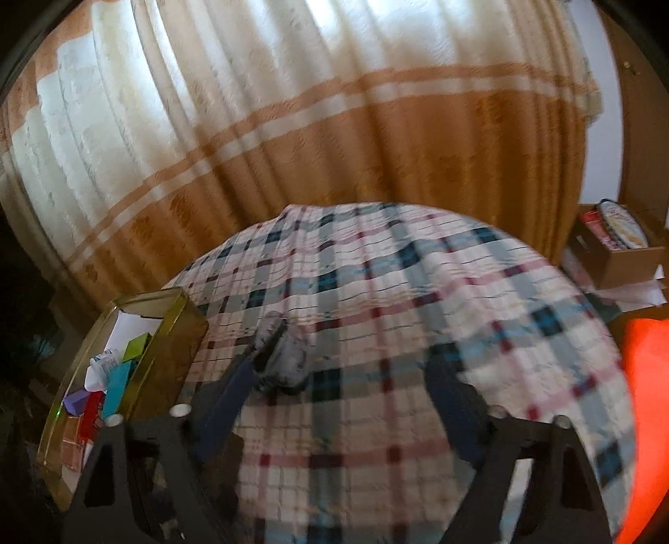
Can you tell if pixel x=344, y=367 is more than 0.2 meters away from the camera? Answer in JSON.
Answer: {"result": false}
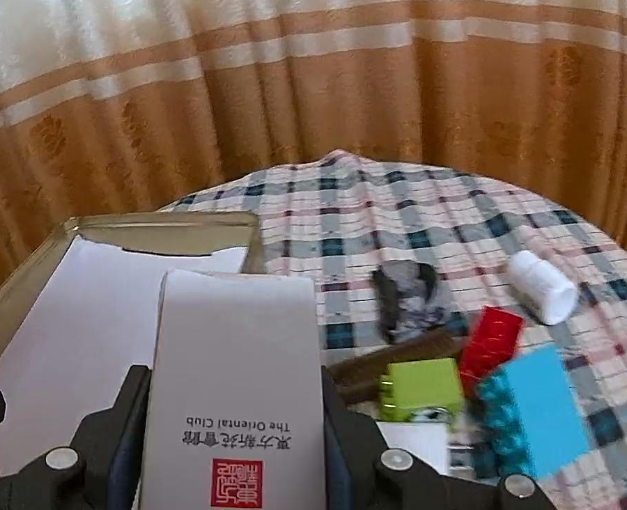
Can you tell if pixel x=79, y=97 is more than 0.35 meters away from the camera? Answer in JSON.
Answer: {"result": true}
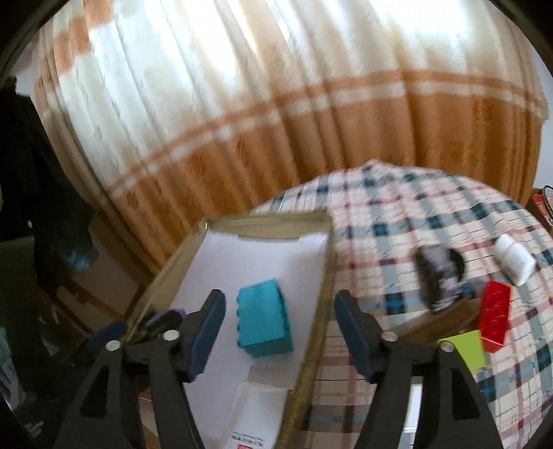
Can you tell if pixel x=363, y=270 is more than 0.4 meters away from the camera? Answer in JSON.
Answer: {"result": false}
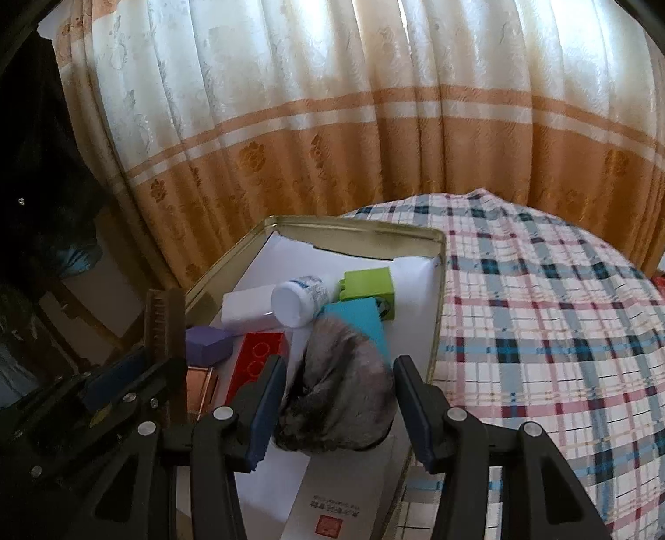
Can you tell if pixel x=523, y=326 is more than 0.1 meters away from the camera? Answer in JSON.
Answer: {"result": true}
